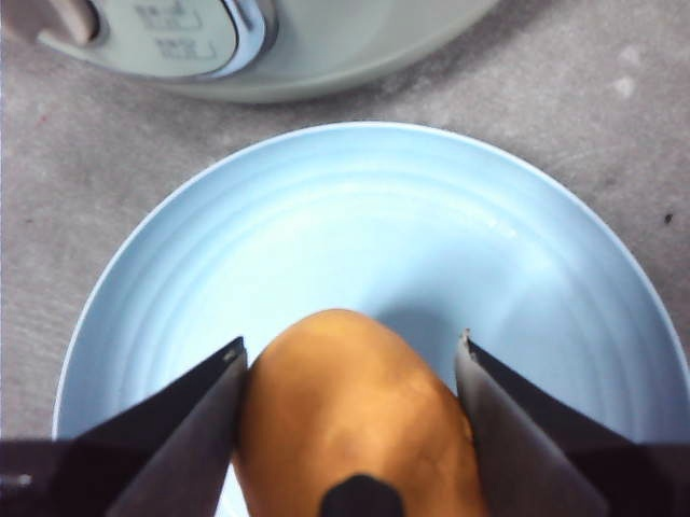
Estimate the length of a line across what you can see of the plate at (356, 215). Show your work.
Actual size ≈ 18.3 cm
Opposite edges: (98, 280), (649, 282)
Size in the image = √((649 − 98)² + (282 − 280)²) = 551 px
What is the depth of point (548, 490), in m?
0.085
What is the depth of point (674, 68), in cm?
19.3
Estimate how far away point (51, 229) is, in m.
0.210
